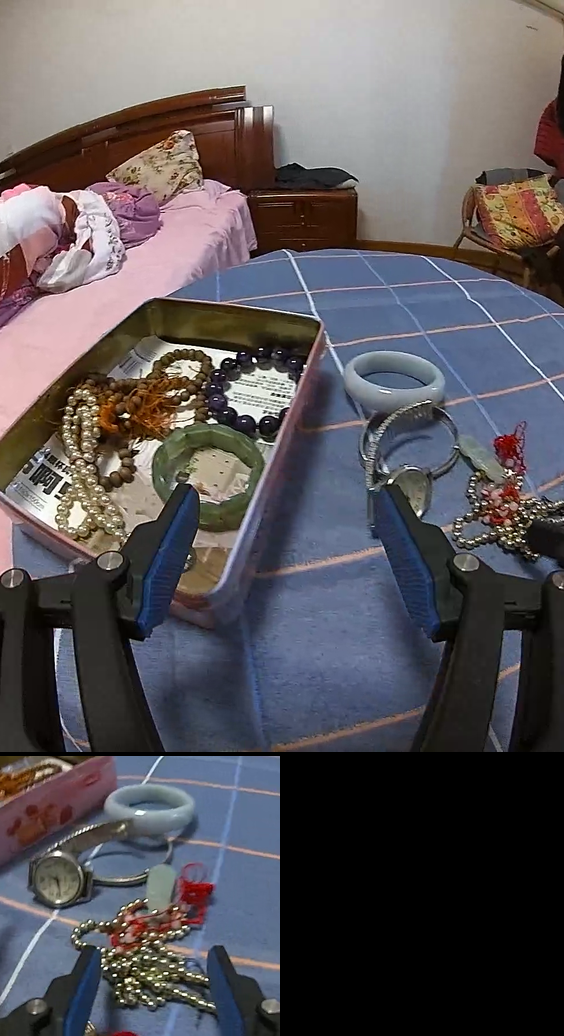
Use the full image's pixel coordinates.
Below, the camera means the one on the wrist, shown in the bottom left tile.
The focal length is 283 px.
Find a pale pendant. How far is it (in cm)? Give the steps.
Pixel: (161, 887)
Endpoints: (146, 885), (174, 890)
Span in the image = sqrt((174 - 146)**2 + (890 - 885)**2) = 28 px
Physical span ~ 1.7 cm
Depth = focal length * physical span / span in the image = 283 * 1.7 / 28 = 17.2 cm
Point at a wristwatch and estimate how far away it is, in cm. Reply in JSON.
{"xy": [62, 880], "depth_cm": 17.2}
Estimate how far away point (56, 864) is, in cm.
17.0
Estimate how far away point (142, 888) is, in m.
0.182
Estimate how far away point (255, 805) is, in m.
0.235
